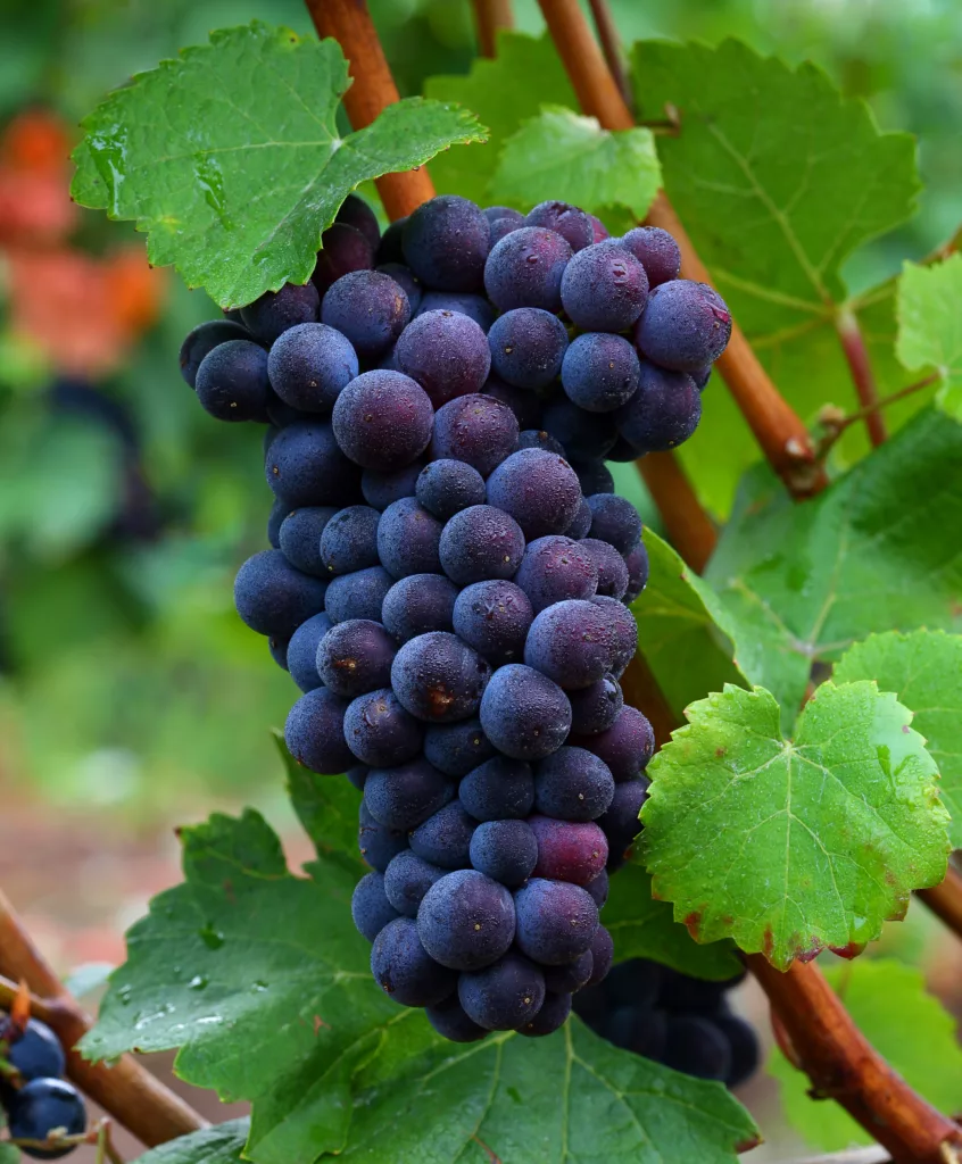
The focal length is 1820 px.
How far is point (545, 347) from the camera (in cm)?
27.4
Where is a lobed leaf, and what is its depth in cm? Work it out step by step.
Location: (794, 820)
Opposite edges: (644, 847), (938, 793)
Size in pixels = sqrt((938 - 644)^2 + (847 - 793)^2) = 299 px
True size: about 4.6 cm
Depth = focal length * true size / size in pixels = 1820 * 4.6 / 299 = 28.0 cm
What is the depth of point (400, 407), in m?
0.27
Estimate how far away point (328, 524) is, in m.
0.28
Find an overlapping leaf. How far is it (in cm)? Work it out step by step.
Location: (247, 157)
Opposite edges: (73, 189), (471, 115)
Size in pixels = sqrt((471 - 73)^2 + (189 - 115)^2) = 405 px
True size: about 6.6 cm
Depth = focal length * true size / size in pixels = 1820 * 6.6 / 405 = 29.7 cm
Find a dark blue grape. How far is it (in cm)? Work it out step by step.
Location: (383, 421)
Opposite edges: (379, 472), (388, 372)
Size in pixels = sqrt((388 - 379)^2 + (472 - 372)^2) = 100 px
True size: about 1.5 cm
Depth = focal length * true size / size in pixels = 1820 * 1.5 / 100 = 27.3 cm
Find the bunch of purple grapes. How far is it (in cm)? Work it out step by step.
Location: (466, 568)
Opposite edges: (448, 196), (483, 1033)
Size in pixels = sqrt((483 - 448)^2 + (1033 - 196)^2) = 838 px
True size: about 12.4 cm
Depth = focal length * true size / size in pixels = 1820 * 12.4 / 838 = 26.9 cm
